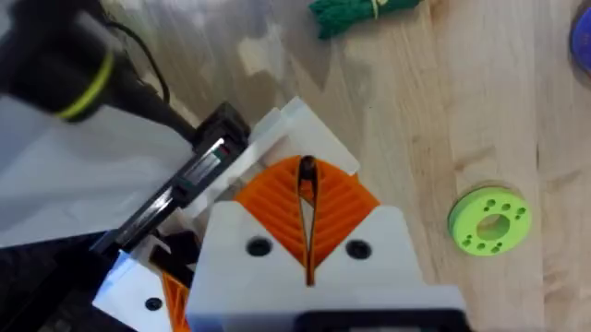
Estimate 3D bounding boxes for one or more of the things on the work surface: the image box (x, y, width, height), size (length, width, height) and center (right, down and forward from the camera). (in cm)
lime green plastic disc: [448, 187, 83, 69], [8.8, 8.3, 2.0], [22.2, 6.2, 39.1] cm

